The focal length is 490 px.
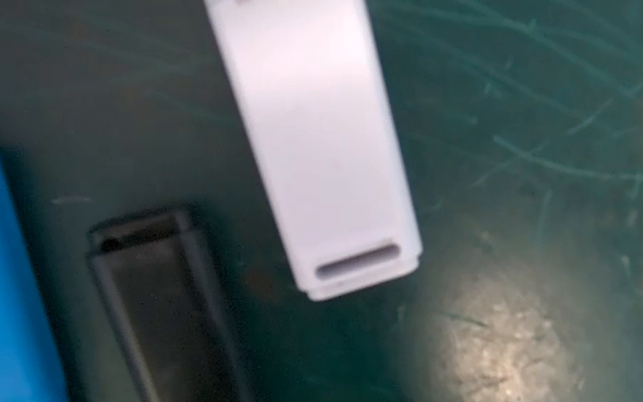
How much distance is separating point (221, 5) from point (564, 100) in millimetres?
52

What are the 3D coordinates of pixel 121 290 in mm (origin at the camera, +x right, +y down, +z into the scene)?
(-30, 13, 78)

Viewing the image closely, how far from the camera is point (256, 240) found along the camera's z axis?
8.1 cm

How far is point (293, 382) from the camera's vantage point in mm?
85

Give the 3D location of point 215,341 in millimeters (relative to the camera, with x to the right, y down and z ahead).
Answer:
(-16, 21, 79)

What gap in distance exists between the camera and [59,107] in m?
0.078

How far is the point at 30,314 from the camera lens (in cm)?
8.0

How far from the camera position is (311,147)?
0.237 feet

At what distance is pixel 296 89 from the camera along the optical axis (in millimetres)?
70

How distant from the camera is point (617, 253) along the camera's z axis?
0.077m

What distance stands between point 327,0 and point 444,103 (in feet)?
0.072

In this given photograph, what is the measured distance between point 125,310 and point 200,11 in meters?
0.043

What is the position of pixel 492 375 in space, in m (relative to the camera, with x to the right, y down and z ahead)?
(0.031, 0.029, 0.082)

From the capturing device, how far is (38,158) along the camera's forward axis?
80 mm

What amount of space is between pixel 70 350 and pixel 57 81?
0.134ft

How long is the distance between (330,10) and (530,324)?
5.7 centimetres

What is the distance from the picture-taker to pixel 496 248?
0.078 meters

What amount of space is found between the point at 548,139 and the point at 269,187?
0.044 m
